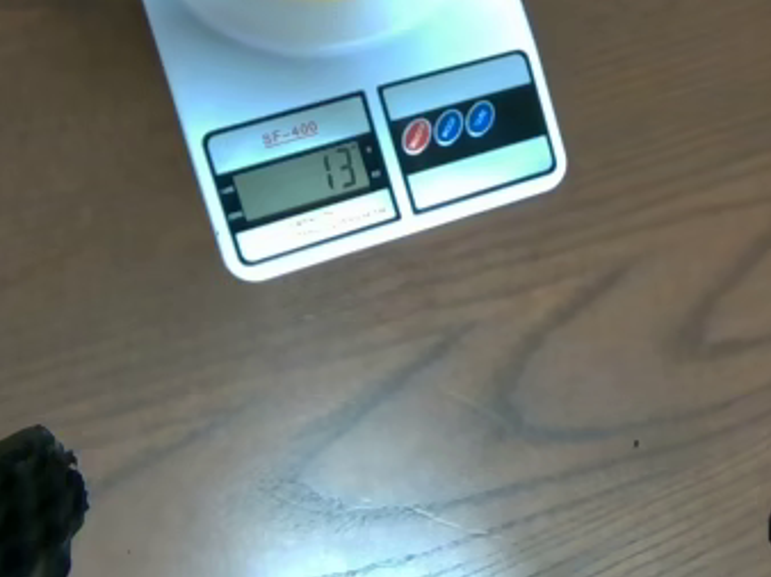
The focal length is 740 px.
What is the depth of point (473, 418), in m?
0.325
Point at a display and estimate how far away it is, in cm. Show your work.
Location: (304, 179)
Endpoints: (241, 198), (361, 163)
Span in the image = √((361 − 241)² + (198 − 163)²) = 125 px
True span ≈ 5.0 cm
Depth = focal length × true span / span in the image = 740 × 5.0 / 125 = 29.6 cm
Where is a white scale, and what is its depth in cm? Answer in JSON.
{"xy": [379, 140], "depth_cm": 30.9}
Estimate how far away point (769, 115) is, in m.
0.369
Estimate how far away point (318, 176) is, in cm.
30.3
